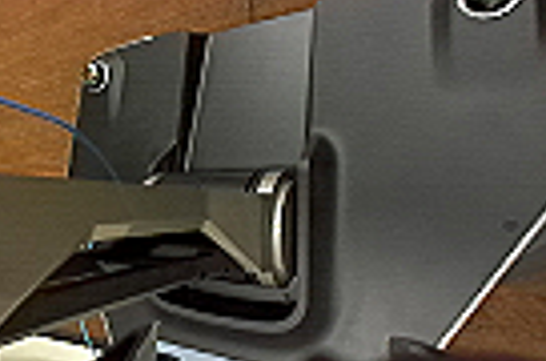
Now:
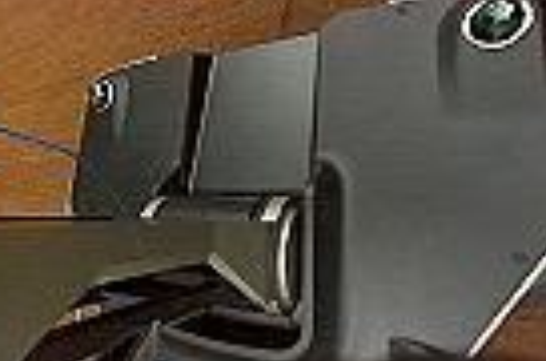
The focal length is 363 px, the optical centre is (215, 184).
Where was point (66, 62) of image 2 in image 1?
[62, 47]
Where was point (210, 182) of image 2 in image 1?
[206, 160]
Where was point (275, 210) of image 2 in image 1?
[270, 181]
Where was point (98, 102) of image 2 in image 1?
[94, 82]
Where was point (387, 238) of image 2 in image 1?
[381, 210]
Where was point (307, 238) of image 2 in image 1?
[302, 211]
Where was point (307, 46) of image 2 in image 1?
[304, 22]
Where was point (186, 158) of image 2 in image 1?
[182, 136]
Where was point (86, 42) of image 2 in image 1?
[82, 26]
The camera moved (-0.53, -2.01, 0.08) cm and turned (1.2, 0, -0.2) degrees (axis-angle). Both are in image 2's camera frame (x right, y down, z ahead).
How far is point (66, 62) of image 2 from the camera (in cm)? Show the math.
Same point in image 1: (62, 47)
Lens distortion: small
Corrected for the turn = (62, 47) rotated by (-1.2, 0, 0.2) degrees = (64, 55)
Parallax in y = 55 - 62 = -7 px, too small to triangulate
Depth by eye ~ 105.8 cm
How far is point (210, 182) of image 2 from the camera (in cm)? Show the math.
Same point in image 1: (206, 160)
Lens distortion: small
Corrected for the turn = (206, 160) rotated by (-1.2, 0, 0.2) degrees = (206, 168)
Parallax in y = 168 - 182 = -14 px
Pixels from centre = 168 - 184 = -16 px
Depth = (focal length * move down - pixels from centre * move ahead) / parallax = (363 * (-2.01) - (-16) * 0.08) / (-14) = (-729.63 - (-1.28)) / (-14) = -728.35 / (-14) = 52.0 cm
